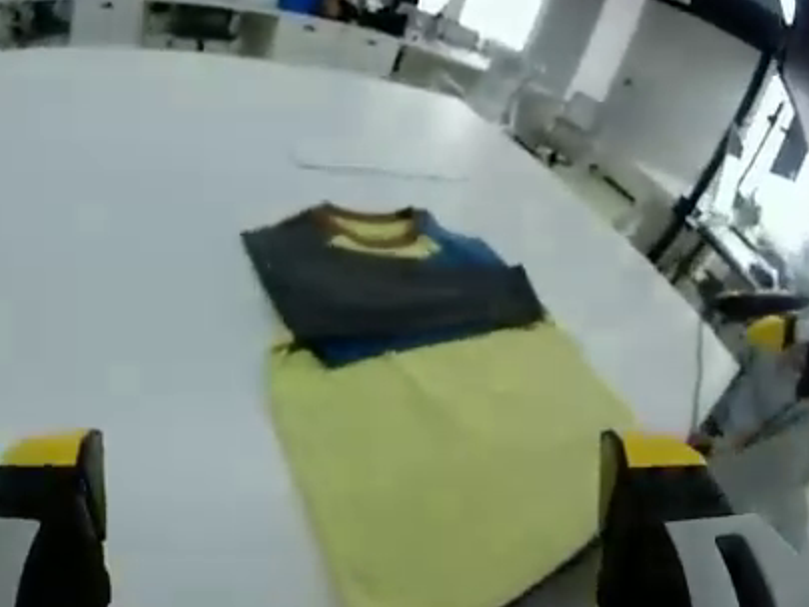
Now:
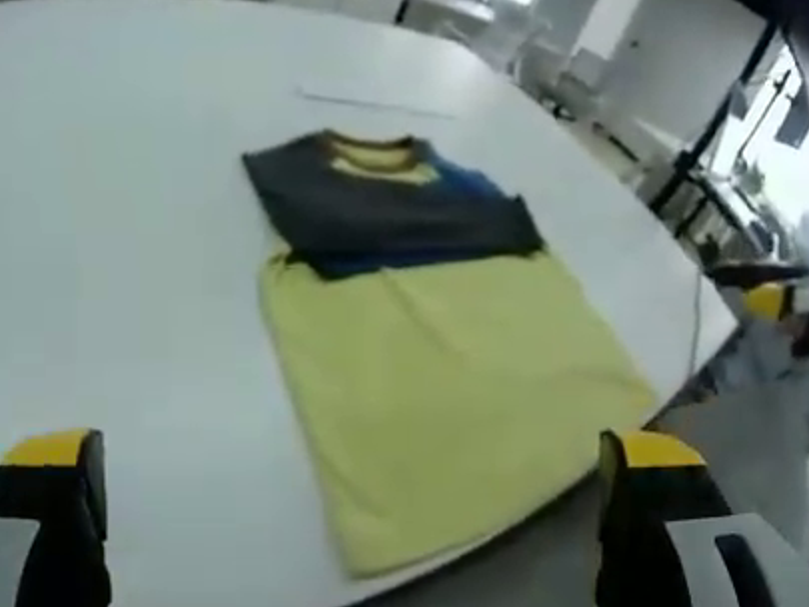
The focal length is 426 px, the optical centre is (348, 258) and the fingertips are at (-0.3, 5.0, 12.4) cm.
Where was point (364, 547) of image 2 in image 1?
out of view
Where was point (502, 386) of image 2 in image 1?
[505, 462]
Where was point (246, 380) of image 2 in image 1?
[251, 468]
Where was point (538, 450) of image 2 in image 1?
[540, 522]
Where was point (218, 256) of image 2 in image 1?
[221, 342]
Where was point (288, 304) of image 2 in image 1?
[292, 393]
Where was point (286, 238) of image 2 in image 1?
[289, 325]
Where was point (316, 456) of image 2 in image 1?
[320, 537]
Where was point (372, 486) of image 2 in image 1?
[376, 565]
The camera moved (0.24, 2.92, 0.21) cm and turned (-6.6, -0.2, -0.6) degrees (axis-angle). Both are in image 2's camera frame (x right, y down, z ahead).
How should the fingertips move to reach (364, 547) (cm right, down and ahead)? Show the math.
Match in image 1: out of view, so can't triangulate
Depth by eye ≈ 20.2 cm
Right of the camera ≈ 0.9 cm
Down from the camera ≈ 16.6 cm
From the fingertips = (right, down, depth) − fingertips = (0.9, 16.6, 20.2) − (-0.3, 5.0, 12.4) = (1.2, 11.6, 7.8) cm
Between the fingers? no
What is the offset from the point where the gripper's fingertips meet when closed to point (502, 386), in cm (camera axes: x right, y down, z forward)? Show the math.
Match in image 1: (505, 462)
Lens distortion: too large to triangulate
Depth by eye ≈ 31.6 cm
Right of the camera ≈ 12.4 cm
Down from the camera ≈ 10.3 cm
From the fingertips = (right, down, depth) − fingertips = (12.4, 10.3, 31.6) − (-0.3, 5.0, 12.4) = (12.7, 5.3, 19.2) cm
Between the fingers? no
